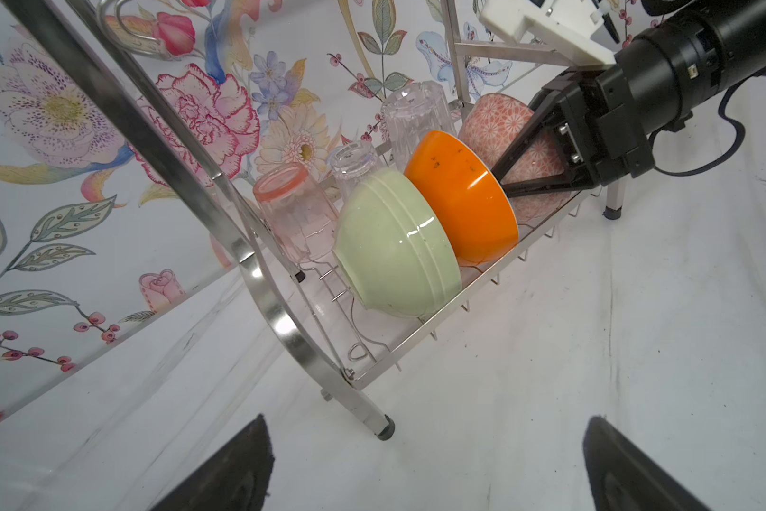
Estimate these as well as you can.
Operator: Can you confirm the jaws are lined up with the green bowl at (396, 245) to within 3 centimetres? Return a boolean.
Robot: True
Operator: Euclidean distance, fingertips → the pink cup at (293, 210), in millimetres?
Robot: About 278 millimetres
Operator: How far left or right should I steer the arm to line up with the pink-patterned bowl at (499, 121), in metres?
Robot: Right by 0.059 metres
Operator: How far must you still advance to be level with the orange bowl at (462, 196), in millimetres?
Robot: About 159 millimetres
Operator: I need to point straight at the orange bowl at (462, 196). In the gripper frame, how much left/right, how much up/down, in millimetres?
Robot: Right by 27 millimetres; up by 21 millimetres
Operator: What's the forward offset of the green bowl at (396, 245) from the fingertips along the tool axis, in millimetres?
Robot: About 128 millimetres
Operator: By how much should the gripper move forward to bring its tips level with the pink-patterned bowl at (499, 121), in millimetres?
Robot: About 206 millimetres
